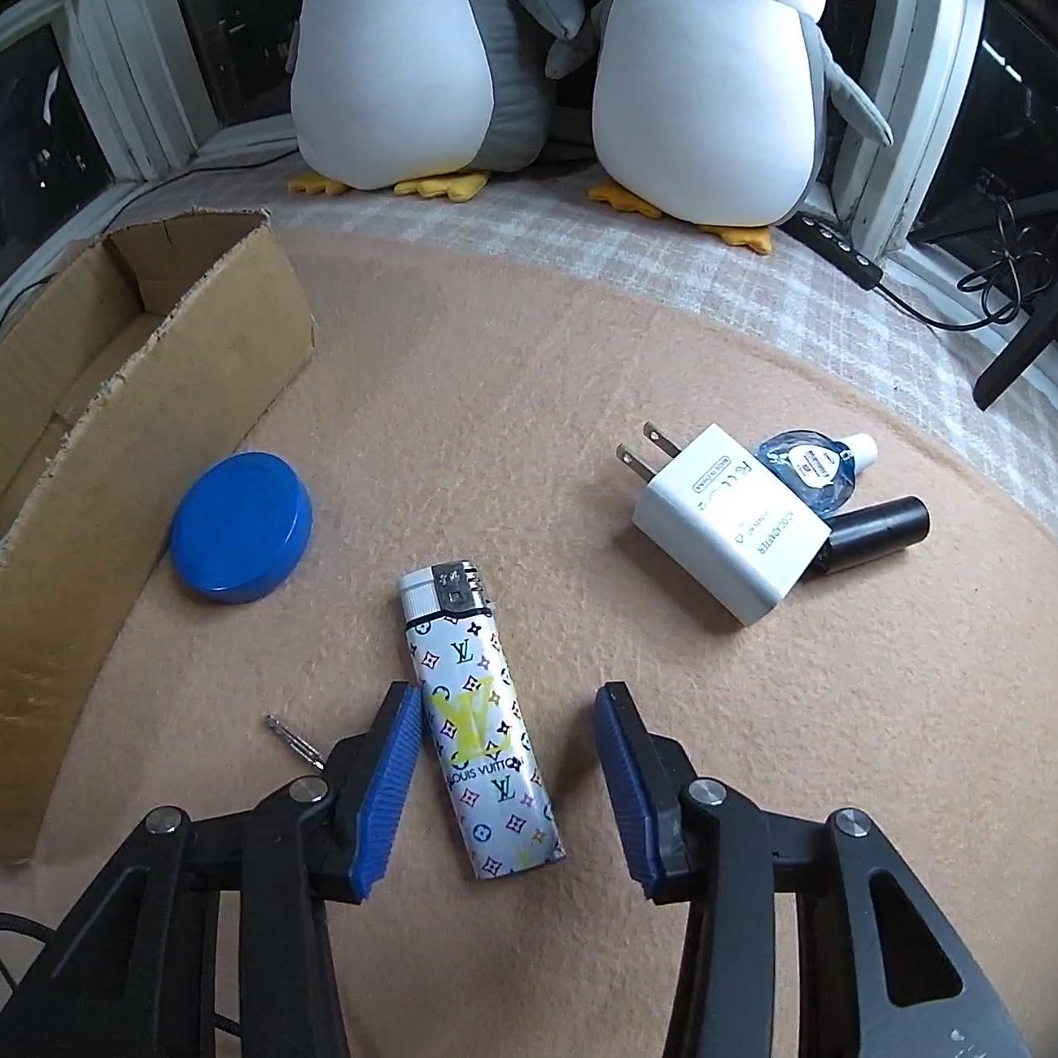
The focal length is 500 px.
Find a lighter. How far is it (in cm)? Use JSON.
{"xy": [478, 724], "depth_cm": 11.7}
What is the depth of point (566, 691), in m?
0.129
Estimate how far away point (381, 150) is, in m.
0.208
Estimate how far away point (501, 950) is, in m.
0.102
